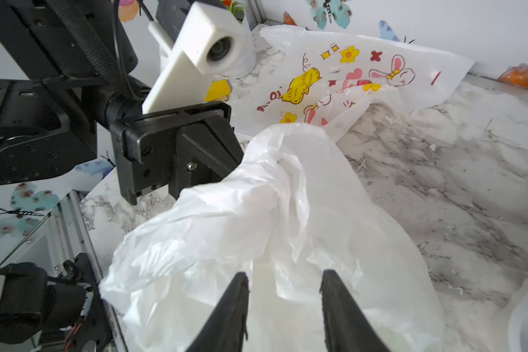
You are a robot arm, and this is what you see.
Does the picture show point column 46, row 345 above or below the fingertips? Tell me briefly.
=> In the picture, point column 46, row 345 is below the fingertips.
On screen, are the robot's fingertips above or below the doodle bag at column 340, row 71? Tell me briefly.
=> In the image, the robot's fingertips are below the doodle bag at column 340, row 71.
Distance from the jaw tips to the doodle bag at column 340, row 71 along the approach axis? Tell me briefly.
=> 37.1 centimeters from the fingertips.
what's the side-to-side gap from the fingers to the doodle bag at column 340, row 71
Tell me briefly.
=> Best guess: 11.2 centimeters right.
